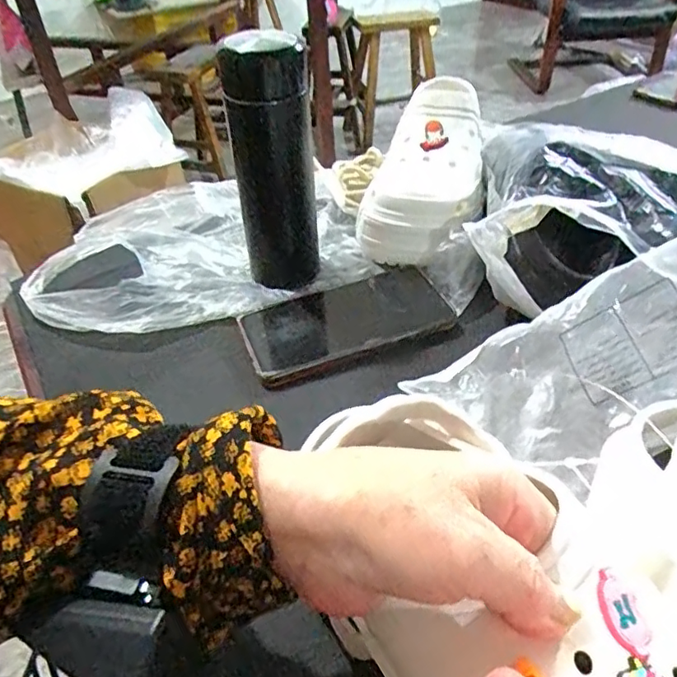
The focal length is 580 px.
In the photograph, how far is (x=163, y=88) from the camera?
1.947m

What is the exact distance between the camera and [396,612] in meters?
0.219

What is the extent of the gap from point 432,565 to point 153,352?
0.336 meters

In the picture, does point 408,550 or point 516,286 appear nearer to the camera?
point 408,550

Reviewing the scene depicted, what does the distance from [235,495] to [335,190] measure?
1.461 feet

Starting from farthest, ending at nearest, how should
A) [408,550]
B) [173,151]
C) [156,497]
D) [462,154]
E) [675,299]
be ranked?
[173,151]
[462,154]
[675,299]
[156,497]
[408,550]

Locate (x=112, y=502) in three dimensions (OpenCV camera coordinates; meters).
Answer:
(-0.084, 0.061, 0.216)

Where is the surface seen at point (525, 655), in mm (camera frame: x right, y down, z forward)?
(65, 111, 203)

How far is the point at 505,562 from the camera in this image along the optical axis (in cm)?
18.8

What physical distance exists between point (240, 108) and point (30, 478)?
0.961 ft

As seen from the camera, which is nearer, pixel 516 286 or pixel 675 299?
pixel 675 299

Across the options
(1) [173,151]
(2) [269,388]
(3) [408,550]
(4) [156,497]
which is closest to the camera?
(3) [408,550]

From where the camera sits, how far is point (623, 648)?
202 millimetres

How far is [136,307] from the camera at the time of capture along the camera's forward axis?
47.1 centimetres

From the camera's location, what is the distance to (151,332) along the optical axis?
0.483 meters

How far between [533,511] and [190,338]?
327 mm

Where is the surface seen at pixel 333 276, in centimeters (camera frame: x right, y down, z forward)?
(-0.4, -5.6, 52.6)

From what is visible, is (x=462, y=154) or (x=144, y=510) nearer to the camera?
(x=144, y=510)

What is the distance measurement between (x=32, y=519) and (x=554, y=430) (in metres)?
0.294

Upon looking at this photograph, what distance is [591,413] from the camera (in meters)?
0.379

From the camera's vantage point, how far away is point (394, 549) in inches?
7.12

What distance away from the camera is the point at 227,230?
1.856 ft

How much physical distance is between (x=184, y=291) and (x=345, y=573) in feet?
1.114
